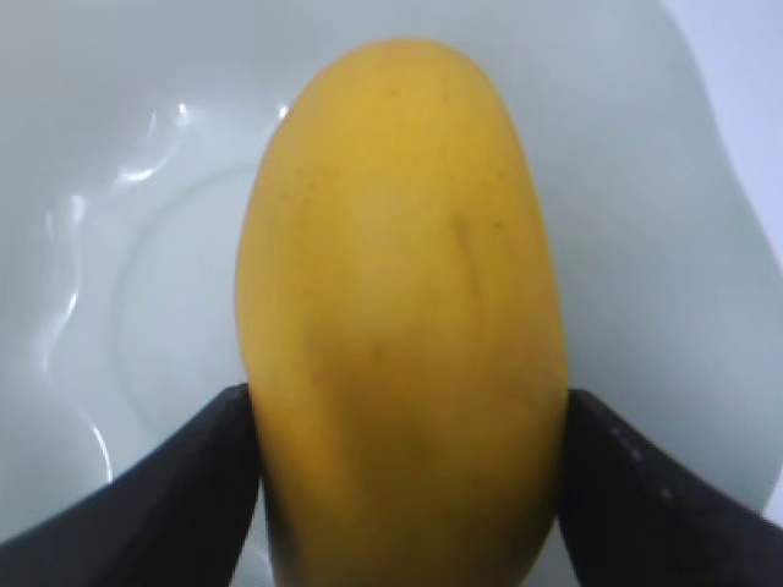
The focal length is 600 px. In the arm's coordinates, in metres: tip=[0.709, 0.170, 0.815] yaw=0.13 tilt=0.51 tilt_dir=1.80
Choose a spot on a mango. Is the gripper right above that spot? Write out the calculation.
Mango: at (404, 281)
Spot straight below the gripper: (403, 430)
Offset right in the picture ≈ 0.001 m
Offset up in the picture ≈ 0.025 m
Picture right, in the arm's axes = (cos(yaw), sin(yaw)) = (cos(0.13), sin(0.13)) = (0.992, 0.130)
Picture up, in the arm's axes = (-sin(yaw), cos(yaw)) = (-0.130, 0.992)
Move = offset right * picture right + offset up * picture up = 0.001 * (0.992, 0.130) + 0.025 * (-0.130, 0.992) = (-0.002, 0.025) m
Goal = tip + move = (0.709, 0.170) + (-0.002, 0.025) = (0.707, 0.195) m
Distance to move = sqrt((-0.002)^2 + 0.025^2) = 0.025 m
Lined up (within 0.02 m)? 0.025 >= 0.02, so no
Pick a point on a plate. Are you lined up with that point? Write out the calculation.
Plate: at (136, 197)
Spot straight below the gripper: (403, 430)
Offset right in the picture ≈ -0.079 m
Offset up in the picture ≈ 0.060 m
Picture right, in the arm's axes = (cos(yaw), sin(yaw)) = (cos(0.13), sin(0.13)) = (0.992, 0.130)
Picture up, in the arm's axes = (-sin(yaw), cos(yaw)) = (-0.130, 0.992)
Move = offset right * picture right + offset up * picture up = -0.079 * (0.992, 0.130) + 0.060 * (-0.130, 0.992) = (-0.086, 0.049) m
Goal = tip + move = (0.709, 0.170) + (-0.086, 0.049) = (0.623, 0.219) m
Distance to move = sqrt((-0.086)^2 + 0.049^2) = 0.099 m
Lined up (within 0.02 m)? 0.099 >= 0.02, so no
